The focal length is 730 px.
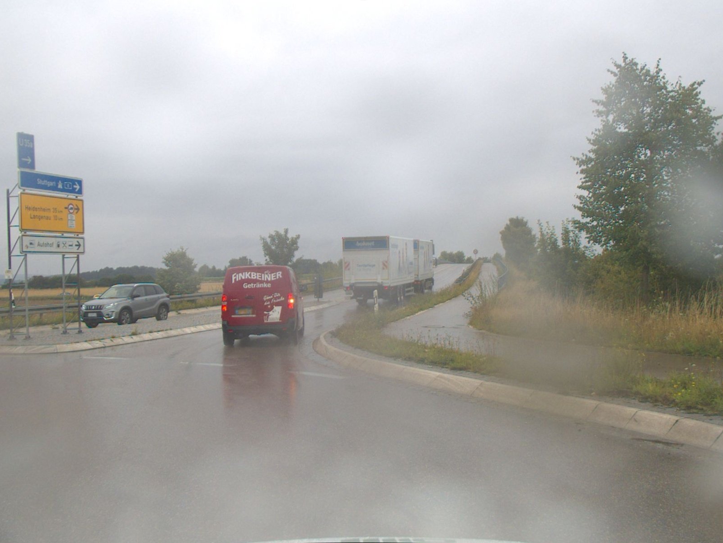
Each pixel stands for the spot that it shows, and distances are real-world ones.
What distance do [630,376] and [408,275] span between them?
112 ft

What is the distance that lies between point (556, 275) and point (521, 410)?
2554cm

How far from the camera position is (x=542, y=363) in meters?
9.63

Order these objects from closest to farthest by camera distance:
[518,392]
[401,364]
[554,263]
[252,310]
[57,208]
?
[518,392] → [401,364] → [252,310] → [57,208] → [554,263]

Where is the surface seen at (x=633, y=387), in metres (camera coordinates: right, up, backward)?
(3.07, -1.24, -8.24)

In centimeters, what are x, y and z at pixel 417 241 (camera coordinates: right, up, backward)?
(358, 180, -4636)

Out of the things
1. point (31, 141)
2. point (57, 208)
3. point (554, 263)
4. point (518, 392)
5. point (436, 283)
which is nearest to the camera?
point (518, 392)

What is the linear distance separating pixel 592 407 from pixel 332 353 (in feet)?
25.0

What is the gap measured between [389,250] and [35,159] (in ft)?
68.9

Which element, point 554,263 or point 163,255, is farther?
point 163,255

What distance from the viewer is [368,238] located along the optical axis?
3790 centimetres

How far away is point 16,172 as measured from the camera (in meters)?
19.2

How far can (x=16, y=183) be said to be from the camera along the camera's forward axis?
63.2 feet

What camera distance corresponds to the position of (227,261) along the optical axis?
17445 millimetres

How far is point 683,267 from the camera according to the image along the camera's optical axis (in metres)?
17.2

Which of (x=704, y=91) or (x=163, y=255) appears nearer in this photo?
(x=704, y=91)

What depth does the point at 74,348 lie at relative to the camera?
17.7m

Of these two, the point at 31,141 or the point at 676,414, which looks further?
the point at 31,141

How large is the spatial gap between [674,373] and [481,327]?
36.0 ft

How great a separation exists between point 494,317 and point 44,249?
40.7 ft

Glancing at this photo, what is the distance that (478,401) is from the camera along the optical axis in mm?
9020

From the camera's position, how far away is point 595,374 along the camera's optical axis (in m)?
8.88

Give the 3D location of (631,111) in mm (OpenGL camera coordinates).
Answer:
(6211, 3505, -16730)
